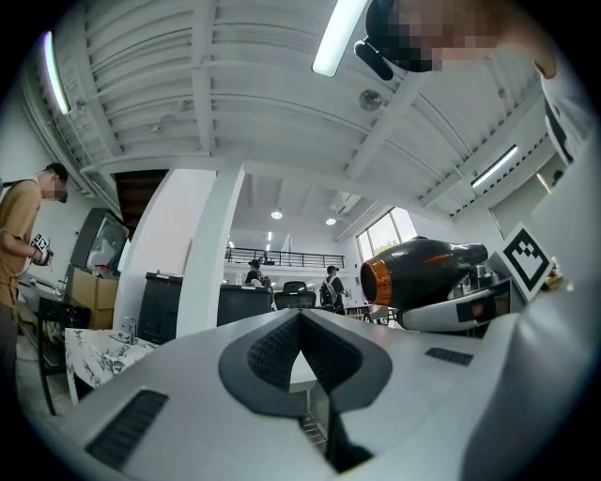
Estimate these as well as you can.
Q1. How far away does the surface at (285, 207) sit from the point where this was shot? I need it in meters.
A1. 7.104m

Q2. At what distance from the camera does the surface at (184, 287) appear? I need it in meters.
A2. 0.767m

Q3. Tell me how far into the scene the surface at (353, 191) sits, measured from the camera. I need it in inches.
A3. 77.9in

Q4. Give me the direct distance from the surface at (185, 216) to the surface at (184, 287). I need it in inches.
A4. 64.9in

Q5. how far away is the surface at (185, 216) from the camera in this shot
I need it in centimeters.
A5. 185.5cm

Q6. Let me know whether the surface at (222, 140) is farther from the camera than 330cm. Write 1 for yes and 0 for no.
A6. 0

